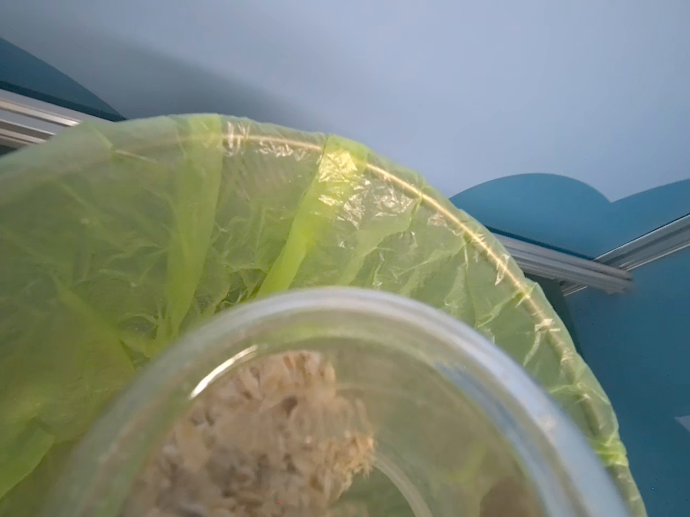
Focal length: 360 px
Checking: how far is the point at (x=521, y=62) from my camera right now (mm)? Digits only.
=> 324
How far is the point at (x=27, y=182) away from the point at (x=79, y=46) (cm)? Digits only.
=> 26.0
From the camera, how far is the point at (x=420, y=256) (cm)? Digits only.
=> 14.5
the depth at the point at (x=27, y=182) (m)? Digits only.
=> 0.089
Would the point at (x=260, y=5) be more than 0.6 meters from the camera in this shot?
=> no
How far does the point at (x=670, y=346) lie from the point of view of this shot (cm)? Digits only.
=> 60.3
